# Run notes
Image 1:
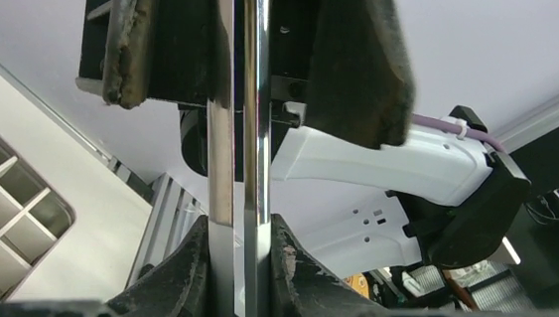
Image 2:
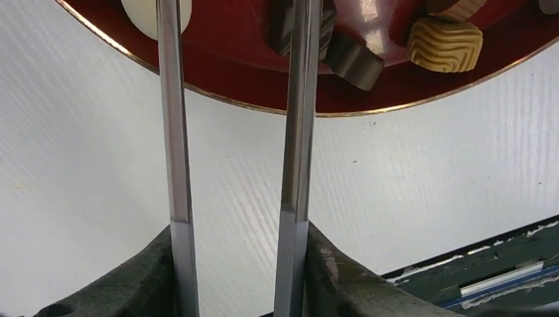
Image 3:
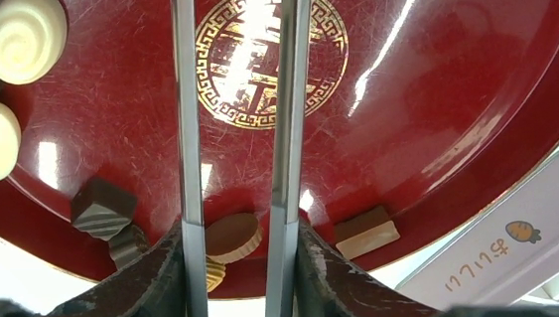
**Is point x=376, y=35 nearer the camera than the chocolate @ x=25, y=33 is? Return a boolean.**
false

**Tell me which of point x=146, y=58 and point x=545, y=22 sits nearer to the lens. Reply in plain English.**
That's point x=146, y=58.

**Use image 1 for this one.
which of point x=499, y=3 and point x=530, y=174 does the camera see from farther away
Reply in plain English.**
That would be point x=530, y=174.

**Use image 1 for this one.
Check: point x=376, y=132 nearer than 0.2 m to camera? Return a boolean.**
true

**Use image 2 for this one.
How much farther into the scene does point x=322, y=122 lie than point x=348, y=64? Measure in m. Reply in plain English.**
Roughly 0.044 m.

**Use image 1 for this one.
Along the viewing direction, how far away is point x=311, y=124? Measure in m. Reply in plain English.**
Its depth is about 0.144 m.

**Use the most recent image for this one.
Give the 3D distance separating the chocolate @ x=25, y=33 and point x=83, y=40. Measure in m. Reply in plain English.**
Somewhere around 0.024 m.

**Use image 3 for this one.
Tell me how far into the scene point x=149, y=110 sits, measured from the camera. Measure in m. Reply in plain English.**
Approximately 0.192 m.

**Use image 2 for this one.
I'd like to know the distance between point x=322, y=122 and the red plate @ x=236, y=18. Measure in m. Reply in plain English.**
Roughly 0.077 m in a straight line.

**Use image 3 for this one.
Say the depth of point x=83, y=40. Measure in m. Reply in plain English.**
0.165 m, roughly.

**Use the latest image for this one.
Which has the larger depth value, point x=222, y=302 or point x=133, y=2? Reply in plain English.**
Point x=222, y=302 is deeper.

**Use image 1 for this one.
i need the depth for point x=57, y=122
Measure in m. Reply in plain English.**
The depth is 0.630 m.

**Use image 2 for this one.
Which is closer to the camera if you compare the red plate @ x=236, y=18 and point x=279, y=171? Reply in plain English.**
Looks like the red plate @ x=236, y=18.

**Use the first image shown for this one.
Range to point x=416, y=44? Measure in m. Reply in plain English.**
That's 0.647 m.

